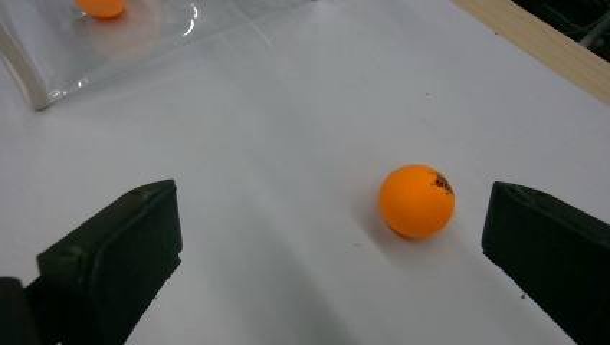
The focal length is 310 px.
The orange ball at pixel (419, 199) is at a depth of 15.5 centimeters.
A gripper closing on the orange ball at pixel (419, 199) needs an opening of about 3.9 centimeters.
